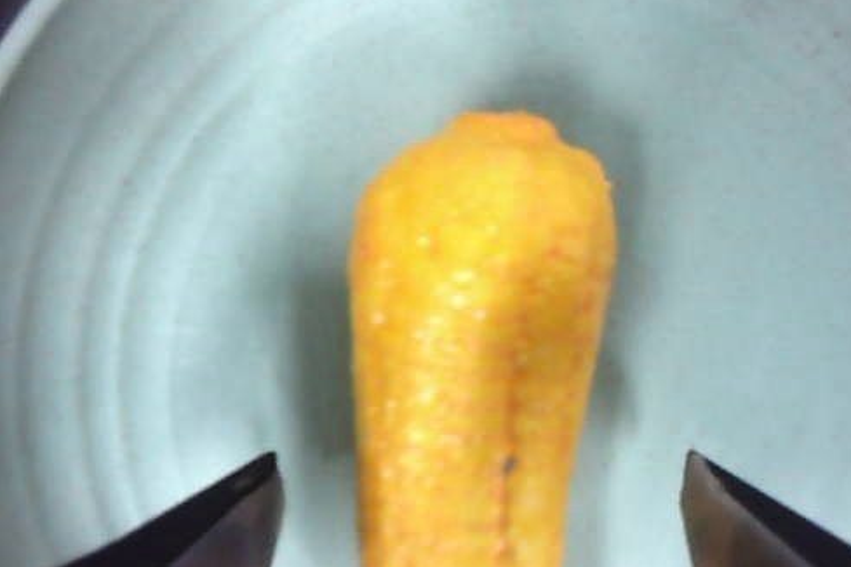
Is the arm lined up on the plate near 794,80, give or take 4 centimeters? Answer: No.
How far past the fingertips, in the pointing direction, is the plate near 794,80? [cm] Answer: 3.0 centimeters.
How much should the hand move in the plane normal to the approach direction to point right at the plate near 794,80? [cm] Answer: Right by 5.5 centimeters, up by 6.2 centimeters.
